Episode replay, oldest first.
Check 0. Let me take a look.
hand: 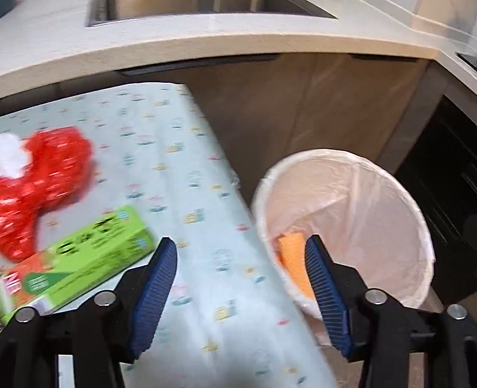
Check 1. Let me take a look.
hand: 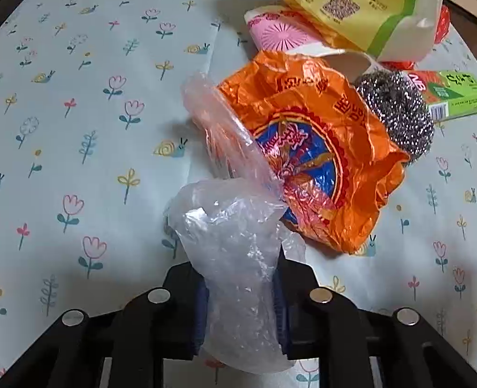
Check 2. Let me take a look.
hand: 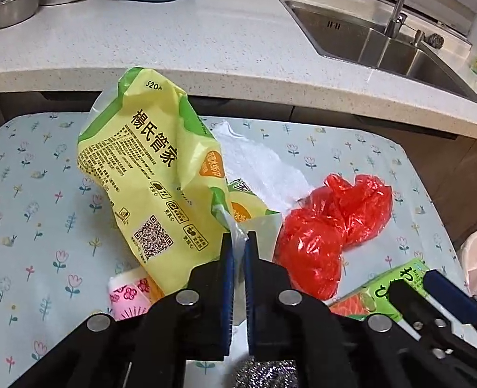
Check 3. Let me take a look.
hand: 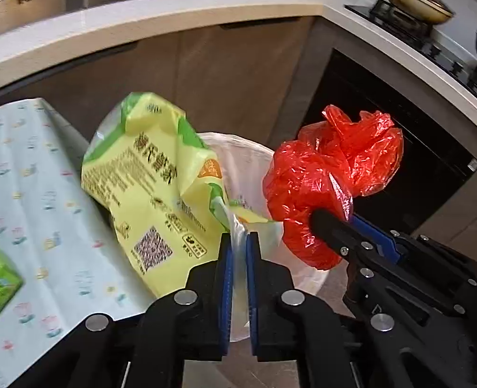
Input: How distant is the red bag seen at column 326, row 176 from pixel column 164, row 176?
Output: 9.8 centimetres
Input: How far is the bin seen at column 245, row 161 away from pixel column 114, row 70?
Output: 30.1 centimetres
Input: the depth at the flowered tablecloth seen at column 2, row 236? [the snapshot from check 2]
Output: 23.9 centimetres
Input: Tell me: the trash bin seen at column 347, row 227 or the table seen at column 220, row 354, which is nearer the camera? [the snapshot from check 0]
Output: The table
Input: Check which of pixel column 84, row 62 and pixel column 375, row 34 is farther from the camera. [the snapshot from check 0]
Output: Pixel column 375, row 34
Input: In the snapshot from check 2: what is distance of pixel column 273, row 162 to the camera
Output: 36.5 centimetres
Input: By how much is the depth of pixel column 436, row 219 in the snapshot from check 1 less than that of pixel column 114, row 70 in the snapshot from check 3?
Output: 27.5 centimetres
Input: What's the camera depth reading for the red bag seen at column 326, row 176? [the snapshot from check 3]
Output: 17.7 centimetres
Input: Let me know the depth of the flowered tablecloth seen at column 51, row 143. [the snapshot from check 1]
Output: 16.6 centimetres
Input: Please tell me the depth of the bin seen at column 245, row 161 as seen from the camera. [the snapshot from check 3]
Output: 40.8 centimetres
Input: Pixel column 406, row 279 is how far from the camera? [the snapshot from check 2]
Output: 25.6 centimetres
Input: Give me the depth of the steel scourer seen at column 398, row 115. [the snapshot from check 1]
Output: 16.6 centimetres
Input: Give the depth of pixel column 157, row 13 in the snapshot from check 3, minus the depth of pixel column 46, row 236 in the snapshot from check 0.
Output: 18.1 centimetres
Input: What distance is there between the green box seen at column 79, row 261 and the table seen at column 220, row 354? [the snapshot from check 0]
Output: 13.7 centimetres
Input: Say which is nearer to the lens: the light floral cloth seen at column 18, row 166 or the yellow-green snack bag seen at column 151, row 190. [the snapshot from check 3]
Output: The yellow-green snack bag
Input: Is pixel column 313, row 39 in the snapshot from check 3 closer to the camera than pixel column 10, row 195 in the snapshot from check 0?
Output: Nope
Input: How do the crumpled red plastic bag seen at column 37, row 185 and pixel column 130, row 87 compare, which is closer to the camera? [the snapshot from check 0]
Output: The crumpled red plastic bag seen at column 37, row 185
